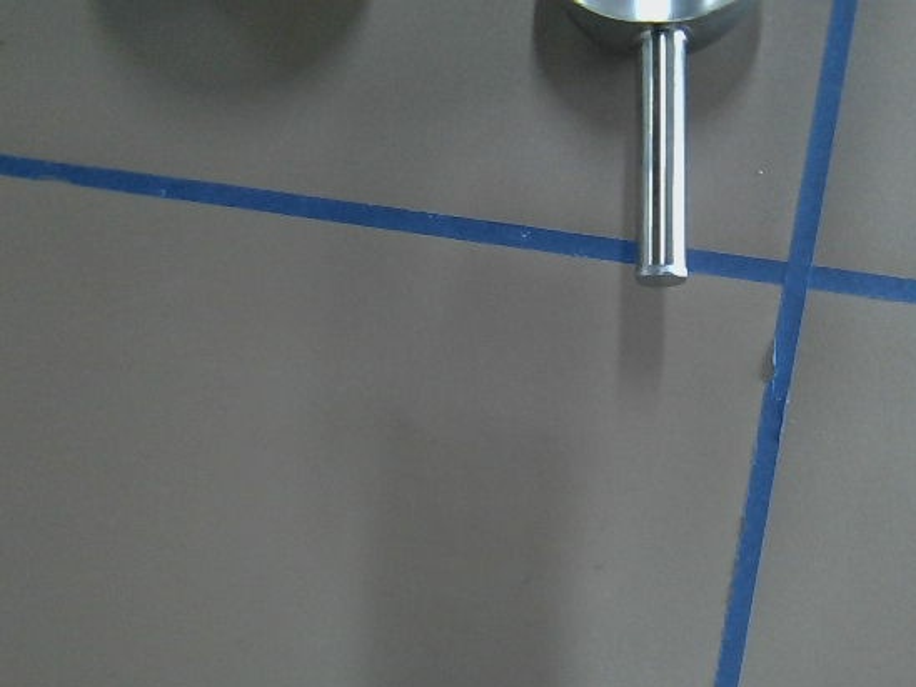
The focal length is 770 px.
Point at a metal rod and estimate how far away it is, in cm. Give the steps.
Location: (661, 249)
Edges: (643, 155), (684, 155)
Apparent size = 684 - 643 = 41 px
Physical size ~ 1.5 cm
Distance from the camera = focal length * physical size / apparent size = 770 * 1.5 / 41 = 28.2 cm
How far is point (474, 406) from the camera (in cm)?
34.5
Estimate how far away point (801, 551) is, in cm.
33.2
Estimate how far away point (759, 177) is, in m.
0.33
